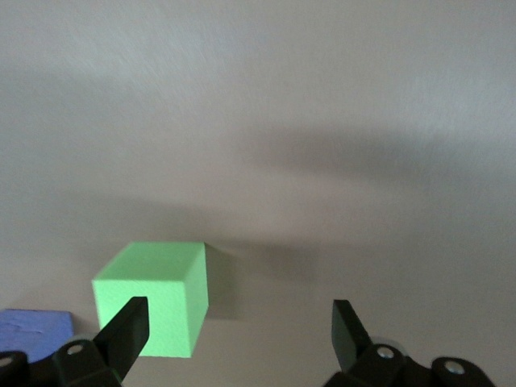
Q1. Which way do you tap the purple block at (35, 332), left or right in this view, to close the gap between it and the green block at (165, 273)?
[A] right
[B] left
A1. A

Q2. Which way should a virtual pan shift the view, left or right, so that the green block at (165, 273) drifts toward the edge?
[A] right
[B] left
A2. A

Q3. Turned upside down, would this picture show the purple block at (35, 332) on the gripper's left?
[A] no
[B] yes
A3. A

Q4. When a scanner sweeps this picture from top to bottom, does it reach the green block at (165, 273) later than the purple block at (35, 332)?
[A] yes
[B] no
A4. B

